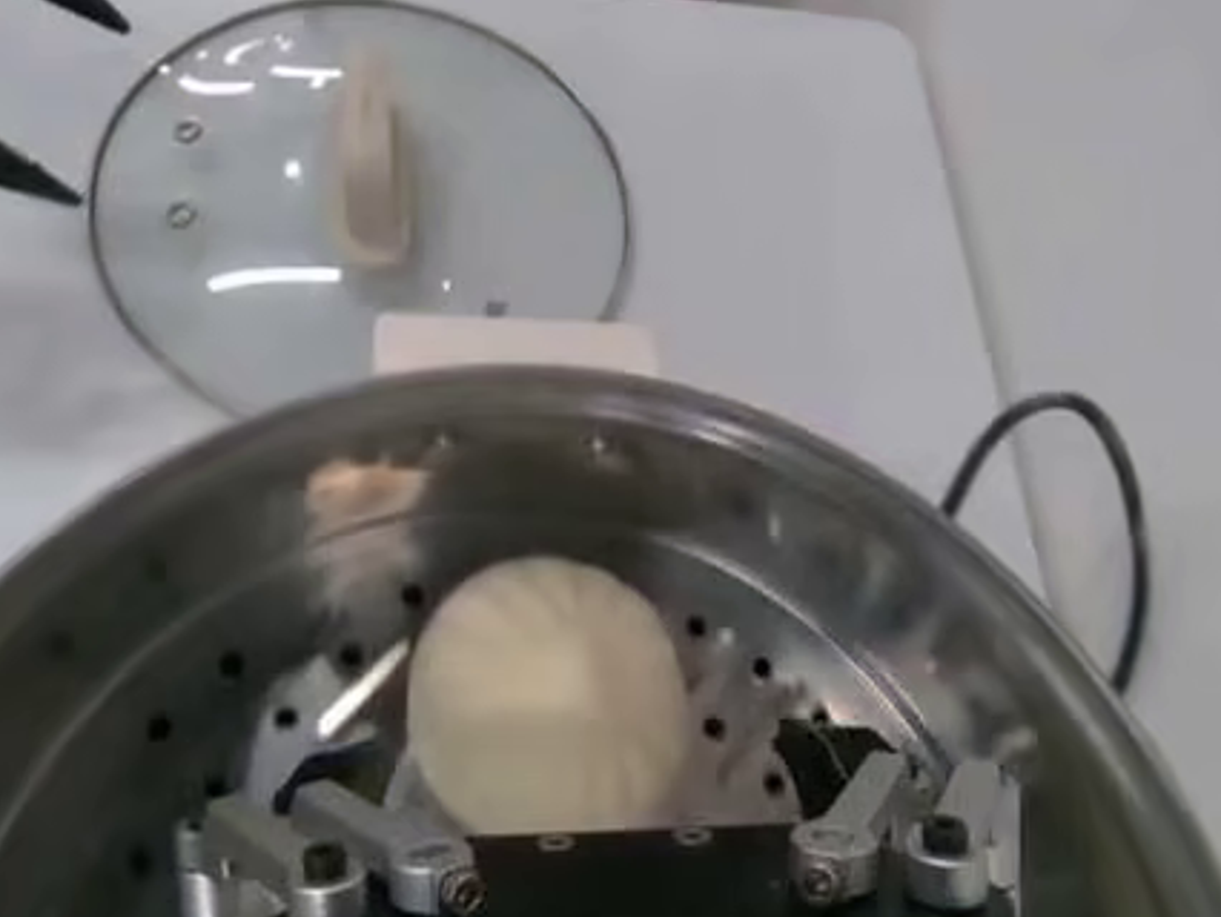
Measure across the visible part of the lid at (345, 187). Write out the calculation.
Physical size ≈ 26.4 cm
Opposite edges: (98, 254), (591, 121)
Size in pixels = √((591 - 98)² + (254 - 121)²) = 511 px
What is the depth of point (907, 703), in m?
0.27
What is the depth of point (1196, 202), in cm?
52.0
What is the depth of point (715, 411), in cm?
22.8
